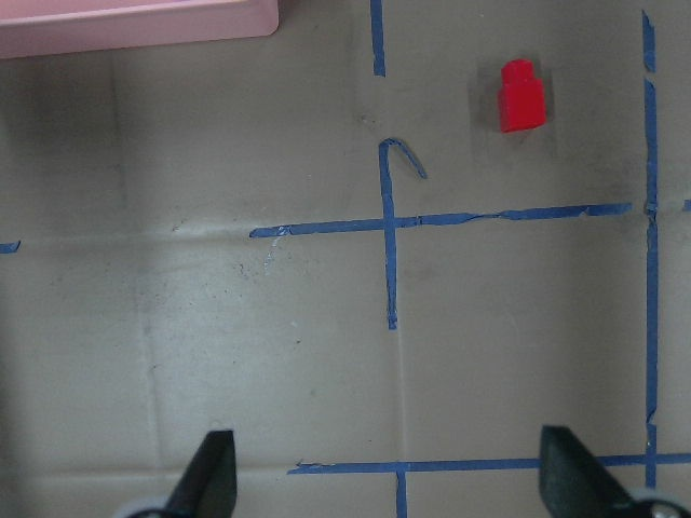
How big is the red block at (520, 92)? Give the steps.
Actual span ≈ 5.9 cm
Edge pixels: (517, 59), (524, 128)
Span in pixels = √((524 - 517)² + (128 - 59)²) = 69 px
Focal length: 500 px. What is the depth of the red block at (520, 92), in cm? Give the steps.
Distance from the camera = focal length × actual span / span in pixels = 500 × 5.9 / 69 = 42.8 cm
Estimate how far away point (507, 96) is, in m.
0.42
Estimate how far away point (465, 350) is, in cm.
48.2
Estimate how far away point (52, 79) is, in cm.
48.2
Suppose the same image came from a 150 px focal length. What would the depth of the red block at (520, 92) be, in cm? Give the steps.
Distance from the camera = focal length × actual span / span in pixels = 150 × 5.9 / 69 = 12.8 cm
